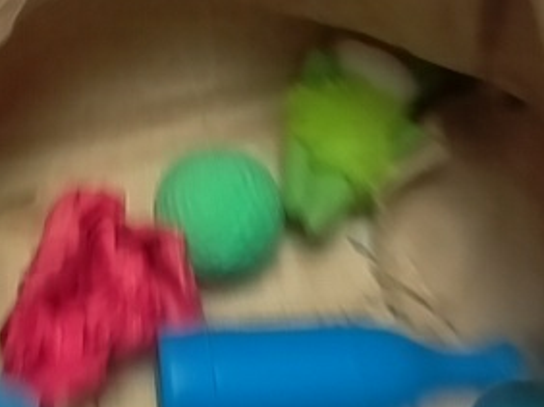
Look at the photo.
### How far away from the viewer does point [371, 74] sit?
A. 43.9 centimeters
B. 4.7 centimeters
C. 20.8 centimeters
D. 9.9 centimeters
C

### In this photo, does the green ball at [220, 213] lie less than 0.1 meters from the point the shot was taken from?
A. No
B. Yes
A

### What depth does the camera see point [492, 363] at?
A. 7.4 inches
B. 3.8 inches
A

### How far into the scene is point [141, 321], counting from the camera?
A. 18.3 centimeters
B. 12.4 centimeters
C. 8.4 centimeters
A

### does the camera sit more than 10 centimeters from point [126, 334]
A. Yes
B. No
A

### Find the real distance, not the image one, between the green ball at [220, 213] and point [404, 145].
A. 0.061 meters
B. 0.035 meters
A

